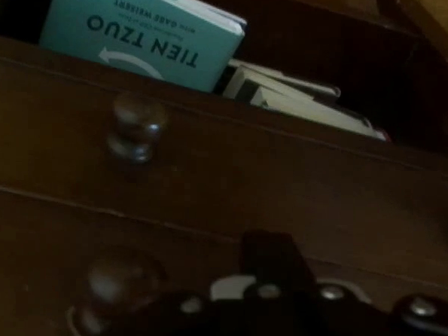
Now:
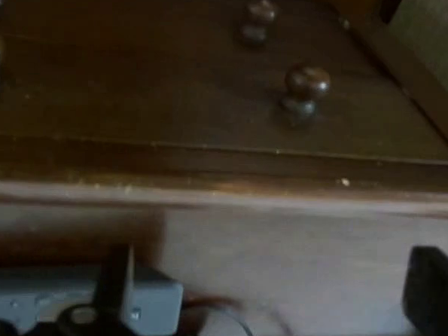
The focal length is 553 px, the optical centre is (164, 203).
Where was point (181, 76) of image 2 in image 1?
hidden
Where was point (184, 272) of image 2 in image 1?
out of view
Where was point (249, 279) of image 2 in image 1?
out of view
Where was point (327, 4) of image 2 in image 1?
out of view
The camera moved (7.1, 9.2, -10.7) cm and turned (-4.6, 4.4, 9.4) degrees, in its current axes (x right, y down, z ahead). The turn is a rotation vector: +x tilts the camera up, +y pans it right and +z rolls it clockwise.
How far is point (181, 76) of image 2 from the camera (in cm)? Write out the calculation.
Match in image 1: hidden, so can't triangulate
Depth by eye ≈ 33.4 cm
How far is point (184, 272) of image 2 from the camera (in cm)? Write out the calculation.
Match in image 1: out of view, so can't triangulate
Depth by eye ≈ 30.7 cm
